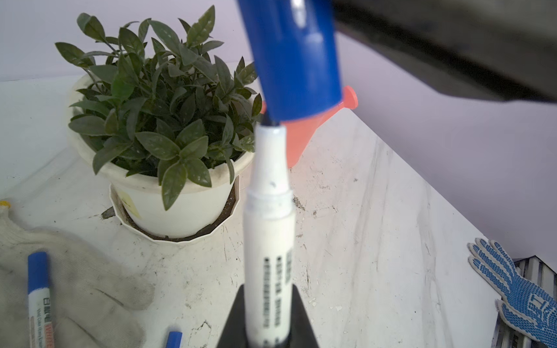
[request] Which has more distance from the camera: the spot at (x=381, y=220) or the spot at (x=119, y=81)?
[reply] the spot at (x=381, y=220)
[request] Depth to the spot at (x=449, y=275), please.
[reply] 394 mm
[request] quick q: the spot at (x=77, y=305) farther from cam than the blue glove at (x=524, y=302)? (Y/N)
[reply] N
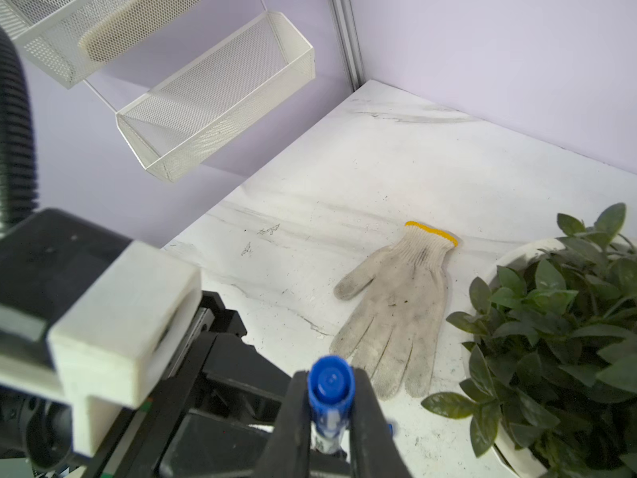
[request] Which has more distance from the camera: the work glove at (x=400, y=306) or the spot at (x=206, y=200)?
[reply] the spot at (x=206, y=200)
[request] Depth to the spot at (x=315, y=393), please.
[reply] 77 mm
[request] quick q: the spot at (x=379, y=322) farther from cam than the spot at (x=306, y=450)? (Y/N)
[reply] Y
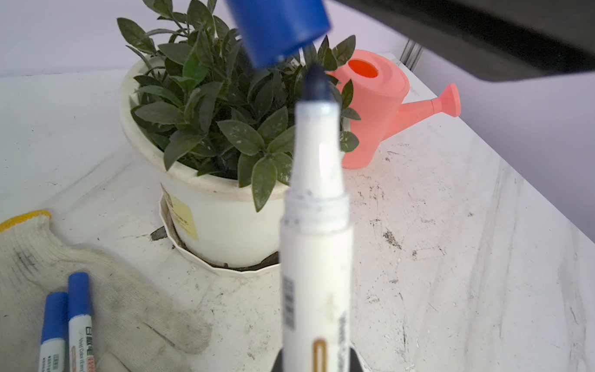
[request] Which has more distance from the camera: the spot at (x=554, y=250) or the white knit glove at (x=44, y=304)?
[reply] the spot at (x=554, y=250)
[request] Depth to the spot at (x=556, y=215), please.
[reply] 463 mm
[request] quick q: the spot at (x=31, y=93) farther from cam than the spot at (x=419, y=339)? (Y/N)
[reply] Y
